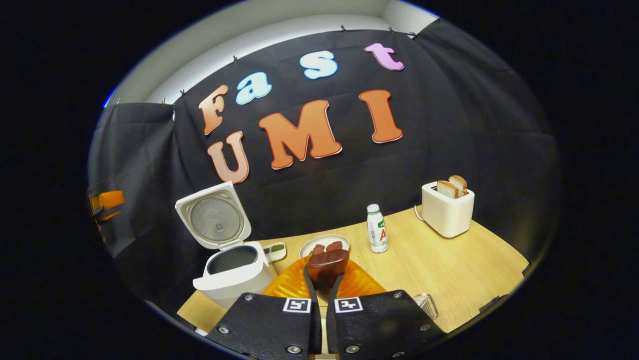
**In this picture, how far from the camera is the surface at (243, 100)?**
702 mm or so.

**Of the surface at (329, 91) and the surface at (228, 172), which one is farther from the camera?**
The surface at (228, 172), I'd say.

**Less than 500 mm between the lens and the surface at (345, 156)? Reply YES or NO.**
NO

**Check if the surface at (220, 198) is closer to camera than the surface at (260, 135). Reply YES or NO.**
YES

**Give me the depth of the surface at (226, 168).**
I'd say 819 mm.

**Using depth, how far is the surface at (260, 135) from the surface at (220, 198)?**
About 450 mm.

